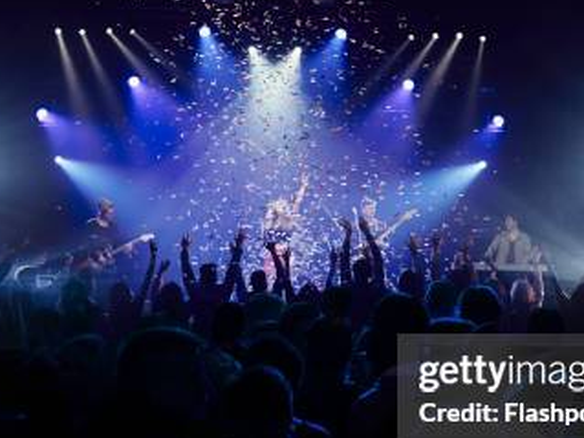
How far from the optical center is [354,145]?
753 inches

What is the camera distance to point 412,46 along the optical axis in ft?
60.0

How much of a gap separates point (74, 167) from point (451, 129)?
8.76m

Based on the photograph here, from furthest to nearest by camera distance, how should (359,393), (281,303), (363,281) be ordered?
(363,281), (281,303), (359,393)

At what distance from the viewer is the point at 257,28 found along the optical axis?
18.6 m

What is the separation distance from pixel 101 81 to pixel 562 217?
35.1 ft

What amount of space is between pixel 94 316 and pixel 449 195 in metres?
14.7

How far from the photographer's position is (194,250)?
18314 mm

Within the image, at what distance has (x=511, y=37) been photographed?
1730 centimetres

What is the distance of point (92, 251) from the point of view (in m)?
13.5

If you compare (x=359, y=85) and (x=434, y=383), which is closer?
(x=434, y=383)

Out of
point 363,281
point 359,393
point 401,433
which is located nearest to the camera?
point 401,433

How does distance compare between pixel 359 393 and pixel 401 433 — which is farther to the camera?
pixel 359 393

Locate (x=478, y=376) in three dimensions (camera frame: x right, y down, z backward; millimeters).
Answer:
(763, 644, -3259)

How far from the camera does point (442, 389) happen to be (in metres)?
2.98

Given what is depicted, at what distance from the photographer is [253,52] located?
1875 centimetres

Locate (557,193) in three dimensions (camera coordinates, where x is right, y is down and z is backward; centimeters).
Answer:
(596, -57, -1812)

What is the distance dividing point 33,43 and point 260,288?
11907 mm

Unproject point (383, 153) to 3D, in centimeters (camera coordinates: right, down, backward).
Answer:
(217, -155, -1922)

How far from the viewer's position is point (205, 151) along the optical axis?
19055 mm

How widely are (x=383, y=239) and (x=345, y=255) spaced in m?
8.15

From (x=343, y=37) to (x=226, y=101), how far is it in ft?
10.5
